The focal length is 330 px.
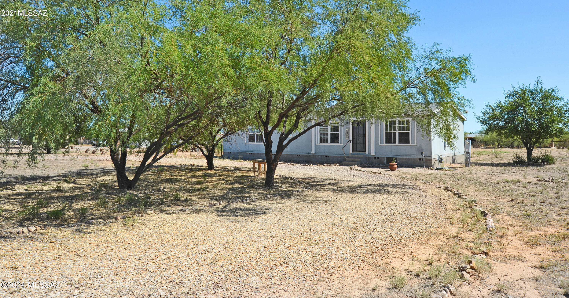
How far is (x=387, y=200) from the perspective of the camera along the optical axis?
351 inches

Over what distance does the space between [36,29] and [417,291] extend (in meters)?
8.11

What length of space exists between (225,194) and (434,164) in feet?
46.7

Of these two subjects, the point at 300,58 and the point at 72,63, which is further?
the point at 300,58

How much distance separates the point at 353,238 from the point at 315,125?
5.84 meters

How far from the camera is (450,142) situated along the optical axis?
11758 millimetres

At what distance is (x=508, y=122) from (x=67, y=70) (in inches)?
989

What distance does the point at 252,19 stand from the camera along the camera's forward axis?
776 centimetres

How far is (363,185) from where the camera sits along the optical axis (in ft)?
39.1

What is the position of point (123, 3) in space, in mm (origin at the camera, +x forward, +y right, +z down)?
(7645, -3766, -3406)

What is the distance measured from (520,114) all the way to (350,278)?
23.8 m

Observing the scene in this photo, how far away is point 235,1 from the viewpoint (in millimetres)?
8570

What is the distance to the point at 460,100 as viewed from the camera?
10.5 metres

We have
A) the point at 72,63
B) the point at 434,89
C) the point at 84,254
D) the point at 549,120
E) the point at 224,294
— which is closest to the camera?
the point at 224,294

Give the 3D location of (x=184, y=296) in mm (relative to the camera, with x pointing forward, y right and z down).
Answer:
(3381, -1034, 1524)

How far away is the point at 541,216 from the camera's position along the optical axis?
6875 millimetres

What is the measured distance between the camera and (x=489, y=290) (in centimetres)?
353

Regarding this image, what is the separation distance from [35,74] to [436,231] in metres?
8.12

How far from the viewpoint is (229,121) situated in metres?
9.23

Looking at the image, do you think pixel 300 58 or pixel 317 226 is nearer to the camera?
pixel 317 226

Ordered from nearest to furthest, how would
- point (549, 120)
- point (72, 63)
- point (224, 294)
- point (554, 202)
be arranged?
point (224, 294)
point (72, 63)
point (554, 202)
point (549, 120)

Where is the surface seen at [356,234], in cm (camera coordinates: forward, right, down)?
(565, 125, 148)
